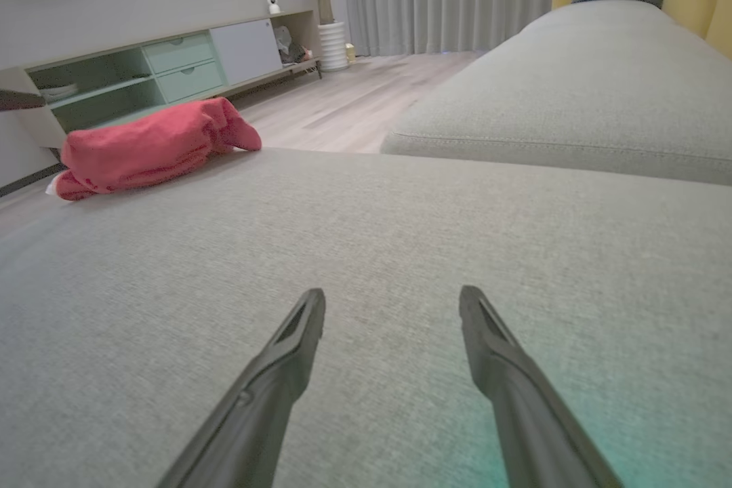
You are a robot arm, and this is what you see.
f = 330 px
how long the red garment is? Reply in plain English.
7 inches.
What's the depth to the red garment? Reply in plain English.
I'd say 12 inches.
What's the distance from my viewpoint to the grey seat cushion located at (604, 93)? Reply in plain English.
Depth: 17 inches.
